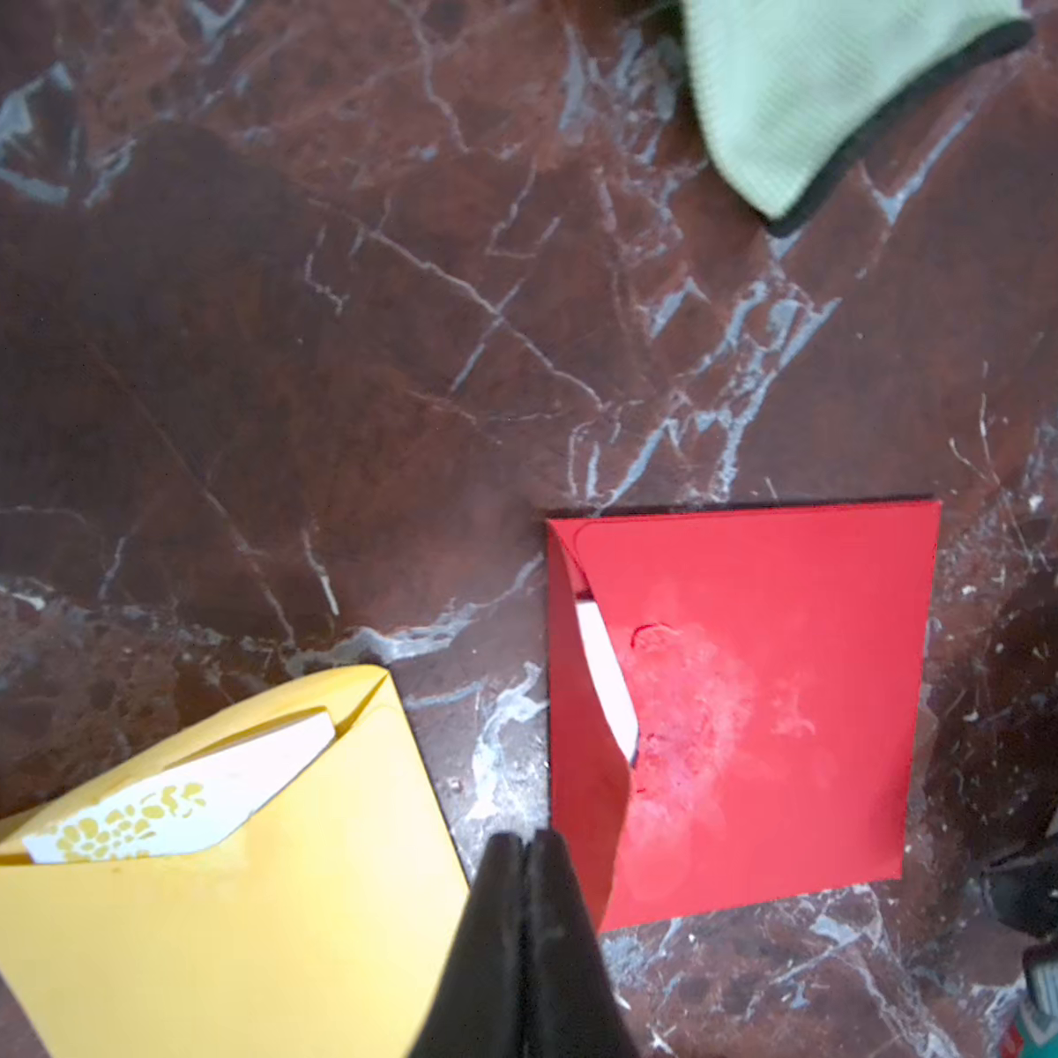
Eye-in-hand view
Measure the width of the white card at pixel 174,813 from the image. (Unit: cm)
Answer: 2.1
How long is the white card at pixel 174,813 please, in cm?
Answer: 6.4
